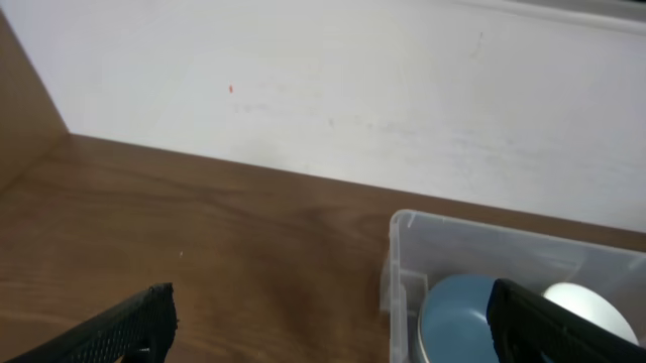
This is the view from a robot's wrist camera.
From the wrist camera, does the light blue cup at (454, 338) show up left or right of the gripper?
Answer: Right.
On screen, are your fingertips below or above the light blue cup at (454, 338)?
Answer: Above.
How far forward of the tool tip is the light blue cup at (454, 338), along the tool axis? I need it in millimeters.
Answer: 230 mm.
